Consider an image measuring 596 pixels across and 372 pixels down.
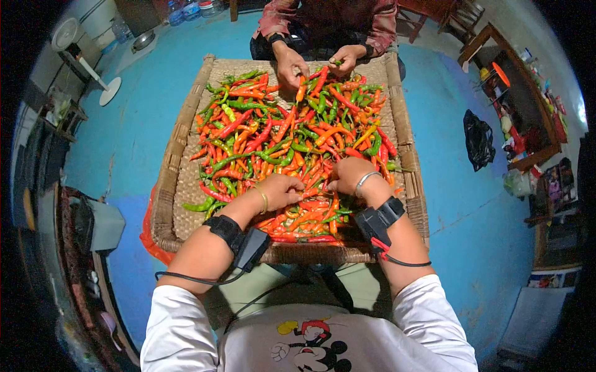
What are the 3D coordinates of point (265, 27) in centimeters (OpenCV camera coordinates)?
(-11.4, -46.9, 43.7)

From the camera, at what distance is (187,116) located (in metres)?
0.393

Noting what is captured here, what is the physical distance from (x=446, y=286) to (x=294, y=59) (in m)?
1.720

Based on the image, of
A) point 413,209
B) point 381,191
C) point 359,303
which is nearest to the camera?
point 381,191

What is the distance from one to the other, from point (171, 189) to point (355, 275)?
427 mm

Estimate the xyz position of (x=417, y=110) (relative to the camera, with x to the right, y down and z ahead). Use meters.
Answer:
(0.780, -0.478, 1.067)

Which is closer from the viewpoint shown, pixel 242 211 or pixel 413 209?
pixel 242 211

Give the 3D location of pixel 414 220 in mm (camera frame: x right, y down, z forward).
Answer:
(239, 85, 353)

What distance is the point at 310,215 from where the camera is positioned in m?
0.432

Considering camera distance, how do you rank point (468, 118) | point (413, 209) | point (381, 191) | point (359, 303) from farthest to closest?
1. point (468, 118)
2. point (413, 209)
3. point (359, 303)
4. point (381, 191)

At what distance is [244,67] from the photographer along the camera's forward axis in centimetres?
53.2

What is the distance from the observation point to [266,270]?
1.266 ft

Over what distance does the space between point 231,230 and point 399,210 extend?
26.1cm

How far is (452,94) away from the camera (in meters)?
1.154

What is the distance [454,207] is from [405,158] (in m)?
0.928

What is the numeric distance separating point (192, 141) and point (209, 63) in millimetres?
319

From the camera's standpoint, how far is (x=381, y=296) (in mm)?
331

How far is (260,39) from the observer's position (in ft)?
1.529

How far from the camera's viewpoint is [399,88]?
445 millimetres

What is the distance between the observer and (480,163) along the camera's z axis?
96.0 centimetres

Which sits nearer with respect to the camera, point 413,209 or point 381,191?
point 381,191

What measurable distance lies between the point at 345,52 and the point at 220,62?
0.421m
